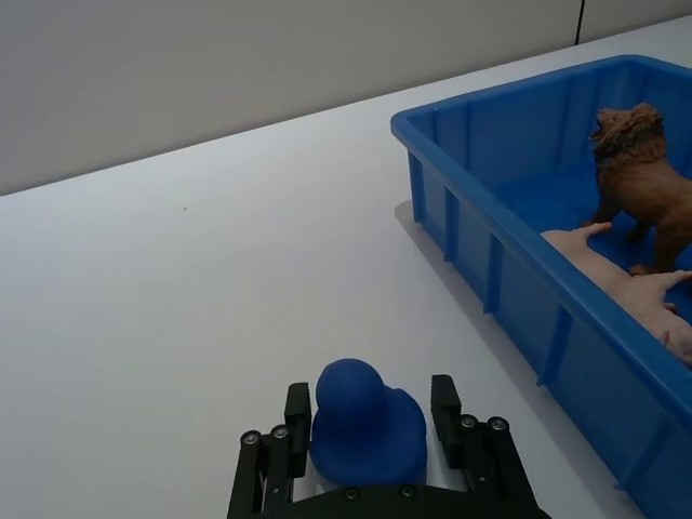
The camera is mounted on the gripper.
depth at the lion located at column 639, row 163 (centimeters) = 20.4
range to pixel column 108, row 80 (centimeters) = 38.4
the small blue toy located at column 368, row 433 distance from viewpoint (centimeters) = 14.6
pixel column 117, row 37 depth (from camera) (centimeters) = 36.9
